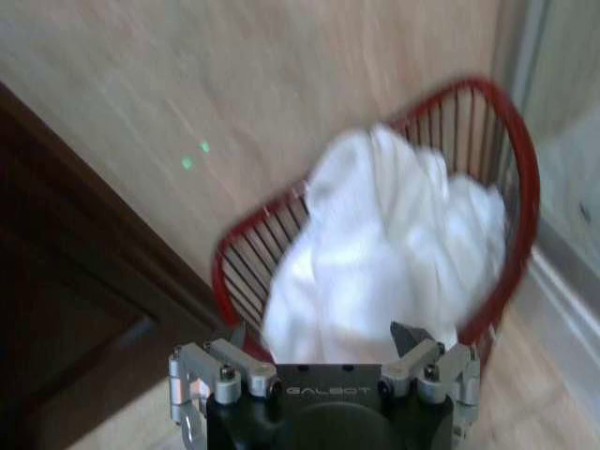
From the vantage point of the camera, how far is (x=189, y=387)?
0.154m

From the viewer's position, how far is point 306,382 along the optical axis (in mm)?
141

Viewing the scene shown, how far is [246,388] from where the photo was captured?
13.3 cm

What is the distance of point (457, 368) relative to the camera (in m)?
0.144
